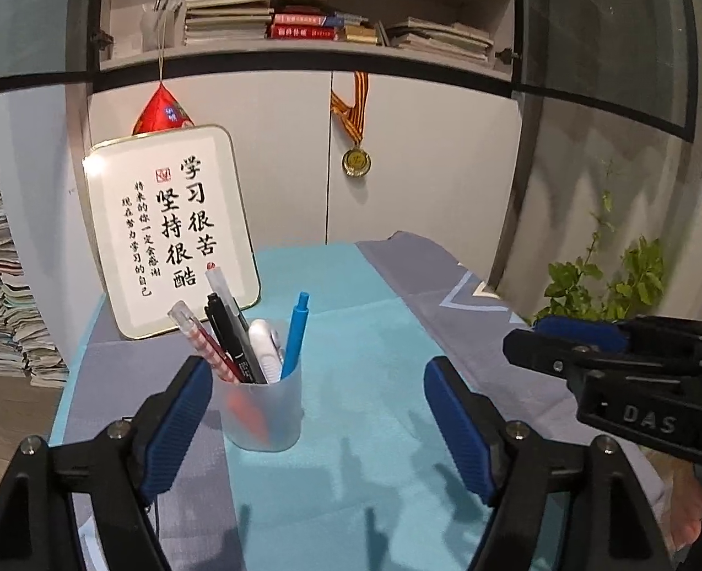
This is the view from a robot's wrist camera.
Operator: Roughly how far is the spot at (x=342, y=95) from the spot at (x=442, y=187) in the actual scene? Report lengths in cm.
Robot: 34.4cm.
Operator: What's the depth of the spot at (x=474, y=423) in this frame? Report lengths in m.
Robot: 0.083m.
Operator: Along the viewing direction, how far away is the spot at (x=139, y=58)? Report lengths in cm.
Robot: 46.7cm.
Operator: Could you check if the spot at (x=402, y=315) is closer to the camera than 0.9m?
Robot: Yes.
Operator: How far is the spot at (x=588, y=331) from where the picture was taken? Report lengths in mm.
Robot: 151mm.
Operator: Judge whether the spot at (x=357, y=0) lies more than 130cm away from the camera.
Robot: No.
